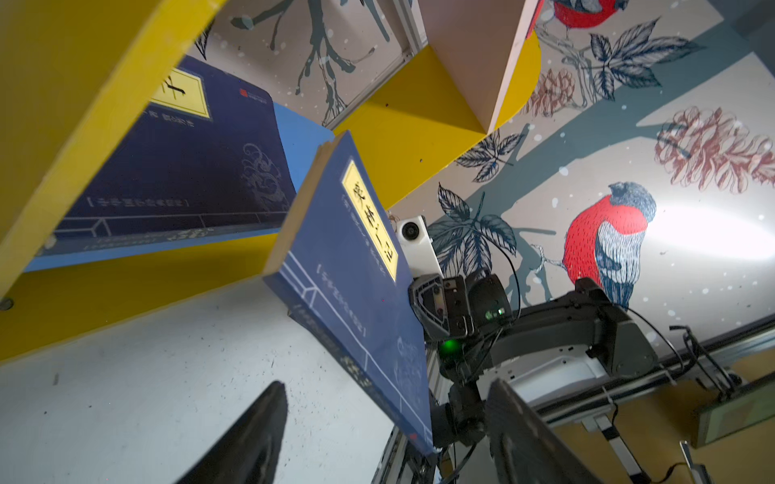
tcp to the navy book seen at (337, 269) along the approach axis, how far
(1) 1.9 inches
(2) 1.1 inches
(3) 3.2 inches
(1) 1.9 inches

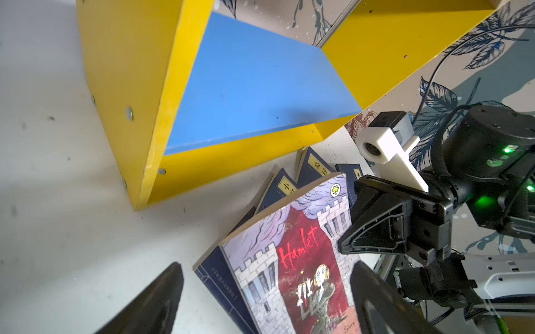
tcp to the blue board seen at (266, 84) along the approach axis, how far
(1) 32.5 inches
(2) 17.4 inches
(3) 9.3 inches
(3) 9.3 inches

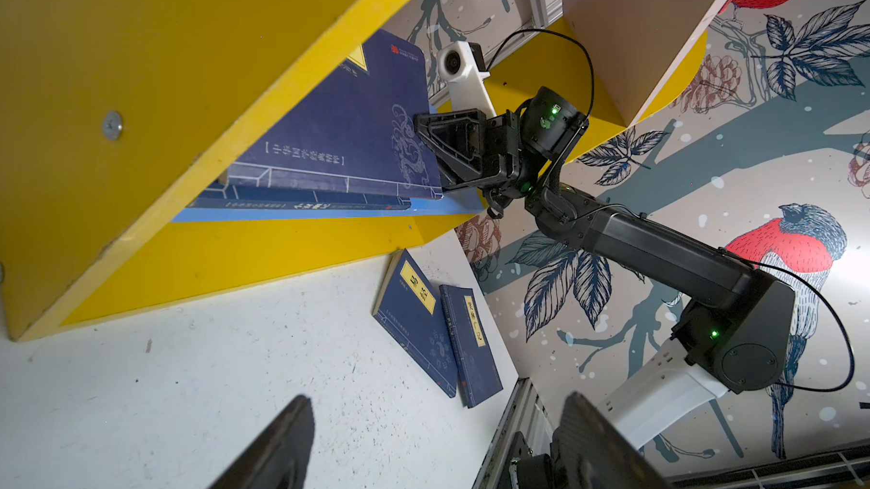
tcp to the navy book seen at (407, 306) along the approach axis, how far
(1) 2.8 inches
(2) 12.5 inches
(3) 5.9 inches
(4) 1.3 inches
(2) 12.5 inches

